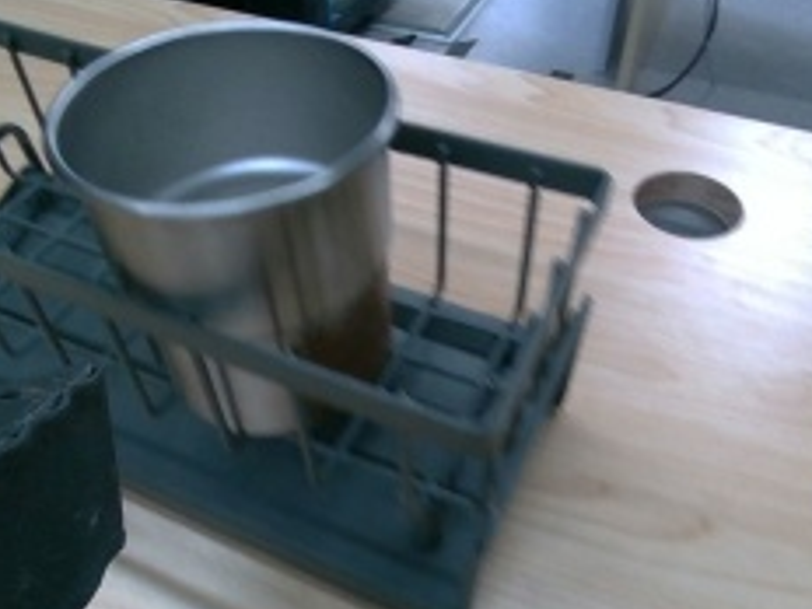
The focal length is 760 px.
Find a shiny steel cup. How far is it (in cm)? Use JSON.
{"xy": [218, 127], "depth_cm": 21.2}
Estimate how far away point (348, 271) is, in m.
0.179
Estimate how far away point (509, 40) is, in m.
1.838
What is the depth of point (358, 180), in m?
0.165
